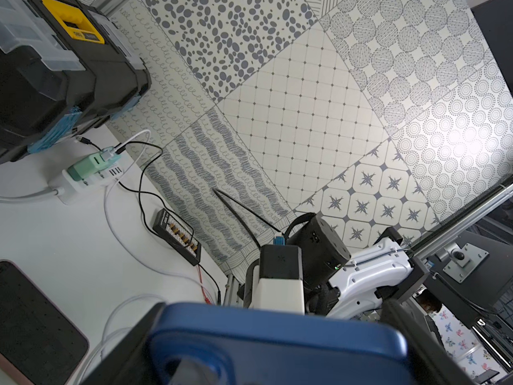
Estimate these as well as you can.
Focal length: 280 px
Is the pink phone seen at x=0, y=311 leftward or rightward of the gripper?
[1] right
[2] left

[2] left

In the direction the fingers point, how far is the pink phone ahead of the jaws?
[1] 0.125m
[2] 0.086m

[1] 0.125m

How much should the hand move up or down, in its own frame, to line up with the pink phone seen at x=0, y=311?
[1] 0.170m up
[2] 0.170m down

[2] 0.170m down

